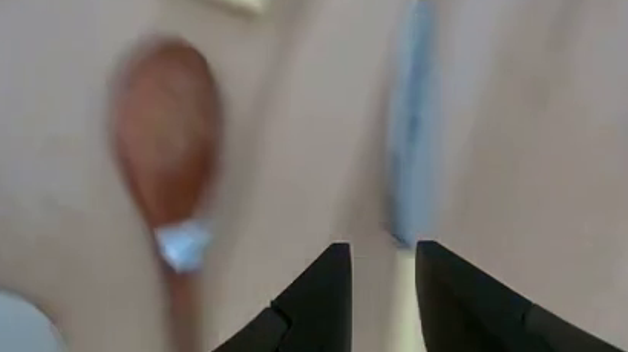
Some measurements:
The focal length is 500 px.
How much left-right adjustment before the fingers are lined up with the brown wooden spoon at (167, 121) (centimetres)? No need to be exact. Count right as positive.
-7
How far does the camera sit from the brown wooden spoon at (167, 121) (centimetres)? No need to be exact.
18
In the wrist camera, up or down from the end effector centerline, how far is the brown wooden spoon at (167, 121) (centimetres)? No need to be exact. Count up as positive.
1
